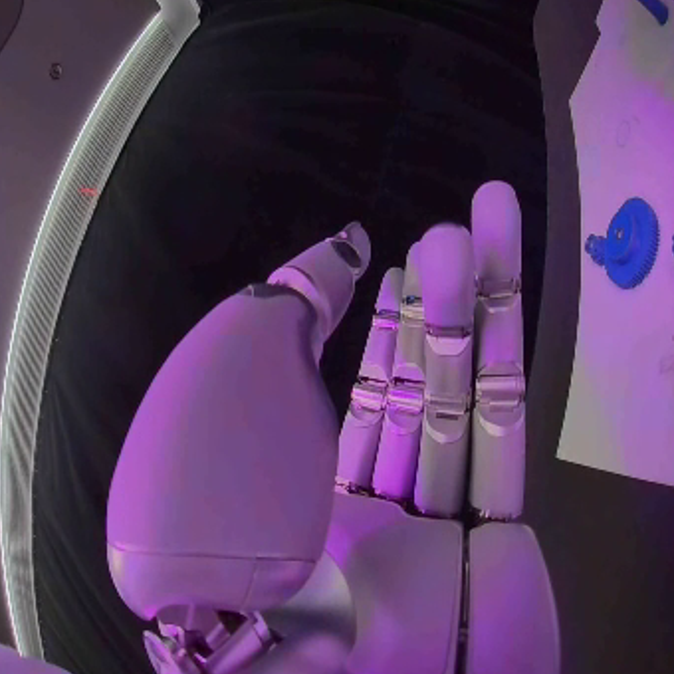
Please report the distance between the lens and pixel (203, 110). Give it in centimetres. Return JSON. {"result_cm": 85}
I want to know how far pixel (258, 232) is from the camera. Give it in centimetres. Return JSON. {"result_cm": 72}
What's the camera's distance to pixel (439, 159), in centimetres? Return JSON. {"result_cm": 65}
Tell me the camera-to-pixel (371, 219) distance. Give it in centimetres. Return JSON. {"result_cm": 66}
